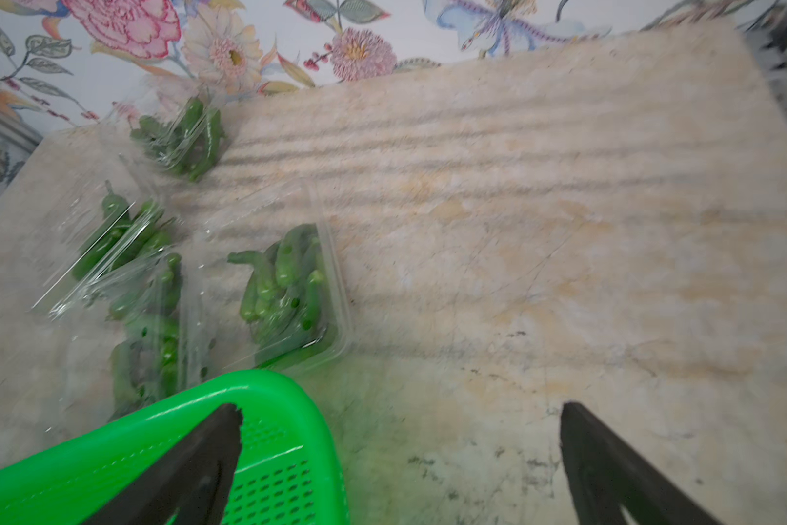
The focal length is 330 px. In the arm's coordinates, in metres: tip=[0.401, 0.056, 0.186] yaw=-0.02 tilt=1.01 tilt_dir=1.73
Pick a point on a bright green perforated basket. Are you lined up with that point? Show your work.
Bright green perforated basket: pixel (128, 443)
Going straight down, the gripper lands at: (462, 437)
Error right in the picture ~ -0.209 m
Error up in the picture ~ -0.006 m
Picture right, in the arm's axes = (cos(yaw), sin(yaw)) = (cos(-0.02), sin(-0.02)) = (1.000, -0.020)
Picture up, in the arm's axes = (-sin(yaw), cos(yaw)) = (0.020, 1.000)
Move = error right * picture right + error up * picture up = -0.209 * (1.000, -0.020) + (-0.006) * (0.020, 1.000) = (-0.209, -0.002) m
Target = tip + move = (0.401, 0.056) + (-0.209, -0.002) = (0.192, 0.054) m
Length of the move = sqrt((-0.209)**2 + (-0.002)**2) = 0.209 m
Lined up (within 0.02 m)? 0.209 >= 0.02, so no
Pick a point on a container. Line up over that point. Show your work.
Container: pixel (183, 146)
Going straight down, the gripper lands at: (462, 437)
Error right in the picture ~ -0.316 m
Error up in the picture ~ 0.295 m
Picture right, in the arm's axes = (cos(yaw), sin(yaw)) = (cos(-0.02), sin(-0.02)) = (1.000, -0.020)
Picture up, in the arm's axes = (-sin(yaw), cos(yaw)) = (0.020, 1.000)
Move = error right * picture right + error up * picture up = -0.316 * (1.000, -0.020) + 0.295 * (0.020, 1.000) = (-0.310, 0.301) m
Target = tip + move = (0.401, 0.056) + (-0.310, 0.301) = (0.091, 0.357) m
Length of the move = sqrt((-0.310)**2 + 0.301**2) = 0.432 m
Lined up before the move (within 0.02 m)? 0.432 >= 0.02, so no
